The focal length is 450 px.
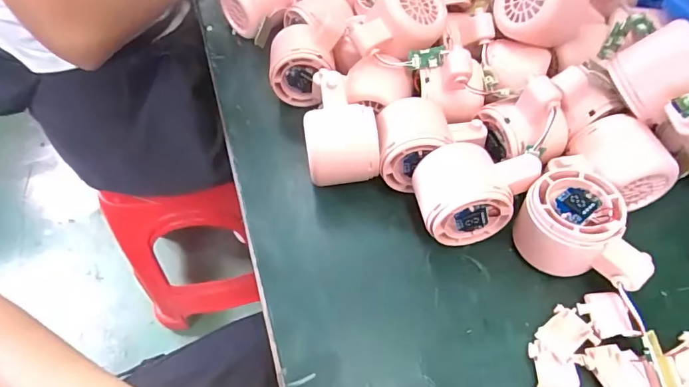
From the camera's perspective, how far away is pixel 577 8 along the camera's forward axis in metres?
0.38

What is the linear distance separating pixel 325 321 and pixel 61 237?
51.08 inches

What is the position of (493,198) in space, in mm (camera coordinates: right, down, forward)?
(95, 3, 289)

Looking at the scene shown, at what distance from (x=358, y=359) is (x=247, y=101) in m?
0.26

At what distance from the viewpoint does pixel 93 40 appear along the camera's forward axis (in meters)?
0.42

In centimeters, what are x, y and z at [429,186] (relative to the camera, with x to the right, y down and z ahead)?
(6.2, -0.5, 32.8)

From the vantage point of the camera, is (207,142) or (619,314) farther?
(207,142)

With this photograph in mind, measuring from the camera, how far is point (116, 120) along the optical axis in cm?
61.1

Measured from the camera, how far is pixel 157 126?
613mm

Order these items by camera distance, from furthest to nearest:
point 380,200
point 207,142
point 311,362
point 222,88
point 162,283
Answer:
point 162,283
point 207,142
point 222,88
point 380,200
point 311,362

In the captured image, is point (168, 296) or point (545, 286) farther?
point (168, 296)

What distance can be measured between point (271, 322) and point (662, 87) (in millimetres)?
307

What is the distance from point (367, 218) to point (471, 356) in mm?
123

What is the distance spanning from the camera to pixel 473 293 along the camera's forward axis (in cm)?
30.3

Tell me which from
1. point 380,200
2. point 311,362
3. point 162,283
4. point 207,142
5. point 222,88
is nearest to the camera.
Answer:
point 311,362

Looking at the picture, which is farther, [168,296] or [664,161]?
[168,296]

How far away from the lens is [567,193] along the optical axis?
0.957 ft

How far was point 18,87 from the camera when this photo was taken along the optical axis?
0.57m

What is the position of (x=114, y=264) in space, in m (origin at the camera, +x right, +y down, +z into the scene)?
(-0.642, 0.198, 1.268)

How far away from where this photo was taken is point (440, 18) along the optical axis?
373mm

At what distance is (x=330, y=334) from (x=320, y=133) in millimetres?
145

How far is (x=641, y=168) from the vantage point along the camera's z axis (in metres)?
0.30

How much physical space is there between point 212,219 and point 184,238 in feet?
1.54
